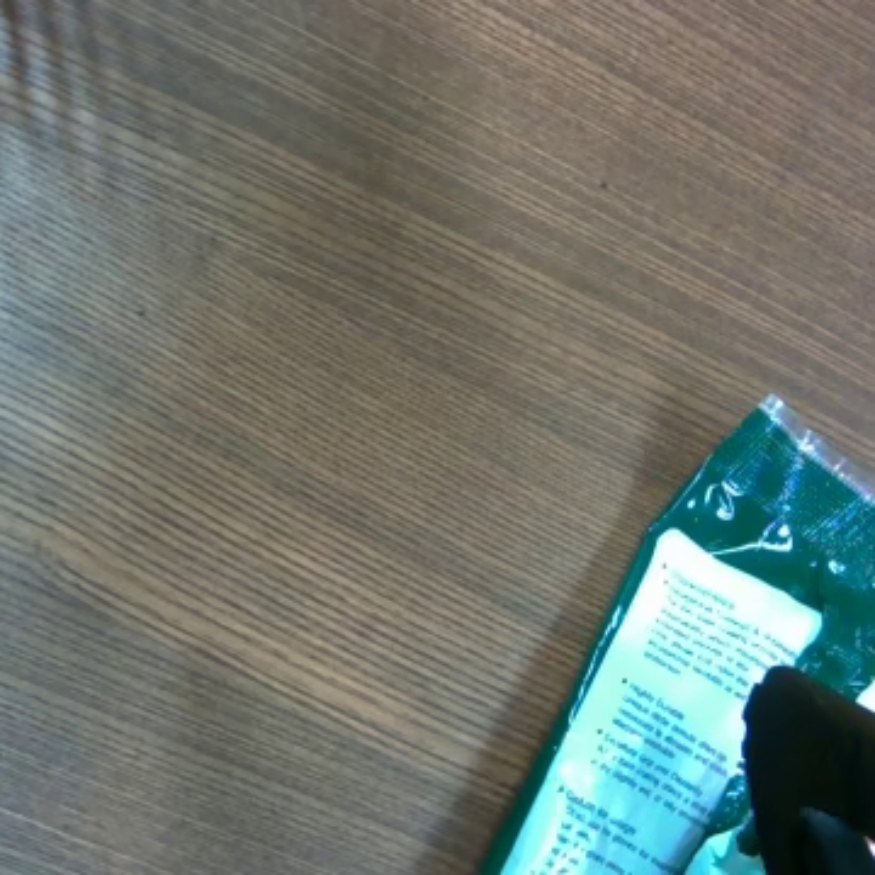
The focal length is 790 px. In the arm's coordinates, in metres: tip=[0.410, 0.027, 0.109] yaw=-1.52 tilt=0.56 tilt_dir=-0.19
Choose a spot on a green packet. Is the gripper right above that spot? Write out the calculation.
Green packet: at (796, 572)
Spot straight below the gripper: (266, 600)
Error right in the picture ~ 0.153 m
Error up in the picture ~ 0.008 m
Picture right, in the arm's axes = (cos(yaw), sin(yaw)) = (cos(-1.52), sin(-1.52)) = (0.051, -0.999)
Picture up, in the arm's axes = (-sin(yaw), cos(yaw)) = (0.999, 0.051)
Move = error right * picture right + error up * picture up = 0.153 * (0.051, -0.999) + 0.008 * (0.999, 0.051) = (0.016, -0.152) m
Goal = tip + move = (0.410, 0.027) + (0.016, -0.152) = (0.426, -0.125) m
Length of the move = sqrt(0.016**2 + (-0.152)**2) = 0.153 m
Lined up (within 0.02 m)? 0.153 >= 0.02, so no
